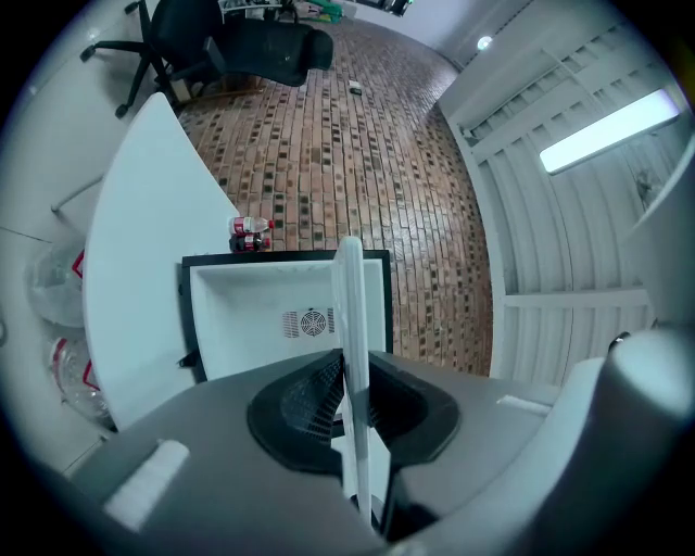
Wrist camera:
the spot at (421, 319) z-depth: 85.3 cm.
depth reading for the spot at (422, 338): 84.8 cm.
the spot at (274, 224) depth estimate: 67.5 cm.
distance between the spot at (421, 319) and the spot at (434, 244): 45.5 cm.
